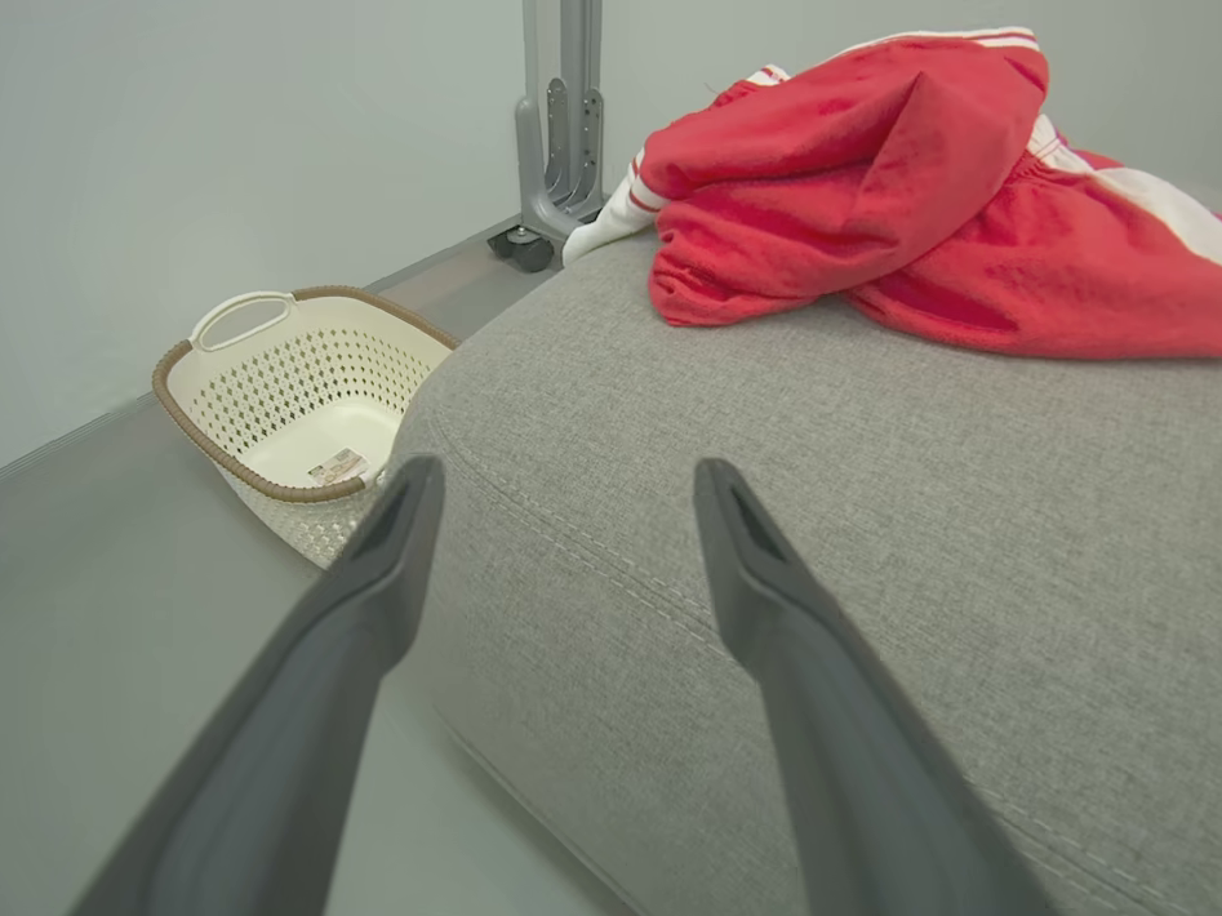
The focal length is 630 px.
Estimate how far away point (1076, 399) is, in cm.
22.1
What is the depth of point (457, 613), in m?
0.25
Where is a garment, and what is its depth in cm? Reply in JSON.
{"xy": [874, 178], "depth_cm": 22.7}
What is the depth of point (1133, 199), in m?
0.25
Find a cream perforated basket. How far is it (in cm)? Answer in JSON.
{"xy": [283, 395], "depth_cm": 64.5}
